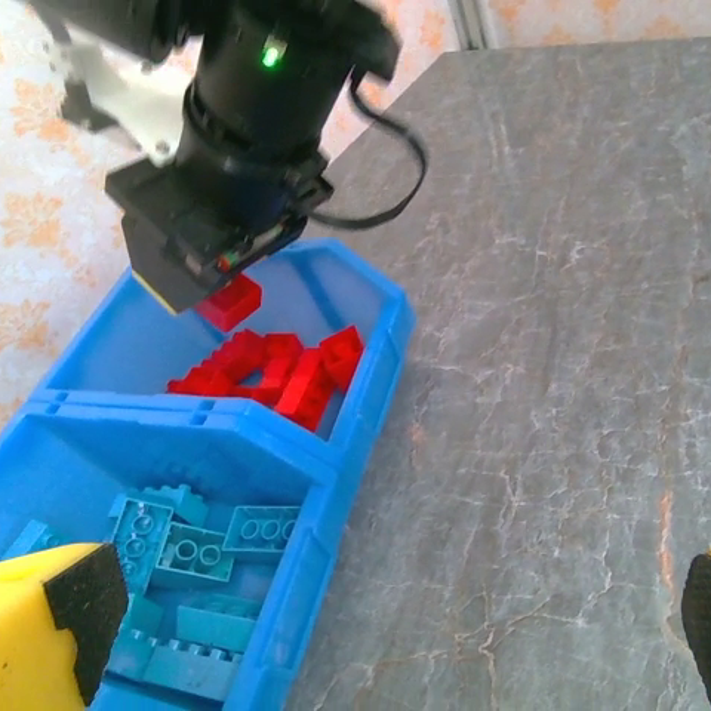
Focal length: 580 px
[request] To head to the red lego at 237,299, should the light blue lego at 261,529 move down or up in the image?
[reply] up
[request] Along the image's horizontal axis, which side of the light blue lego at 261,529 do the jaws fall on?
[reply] right
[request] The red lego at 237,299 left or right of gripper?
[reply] left
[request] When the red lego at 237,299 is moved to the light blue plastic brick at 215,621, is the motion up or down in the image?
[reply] down
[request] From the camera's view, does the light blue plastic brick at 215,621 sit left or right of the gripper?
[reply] left
